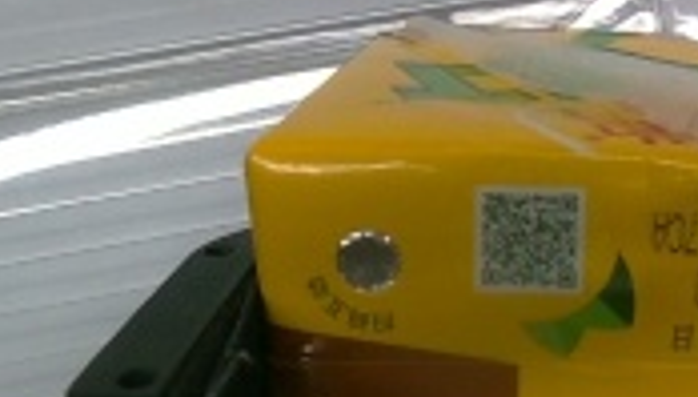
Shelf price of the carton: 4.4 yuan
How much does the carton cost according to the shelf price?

The carton costs 4.4 yuan.

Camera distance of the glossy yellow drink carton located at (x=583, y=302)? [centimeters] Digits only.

7.5

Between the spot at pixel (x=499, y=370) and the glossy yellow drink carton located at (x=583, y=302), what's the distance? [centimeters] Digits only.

1.0

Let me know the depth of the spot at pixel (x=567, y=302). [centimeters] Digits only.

7.5

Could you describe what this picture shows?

A glossy yellow carton with a square code, a round silver spot and green leaf-like shapes sits by a black gripper-like part, in front of a shiny grey background.

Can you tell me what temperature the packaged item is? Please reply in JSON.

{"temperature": null, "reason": "The photo can't show how warm or cold the item is."}

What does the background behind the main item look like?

It is a shiny, silvery-grey surface with bright streaks of reflected light.

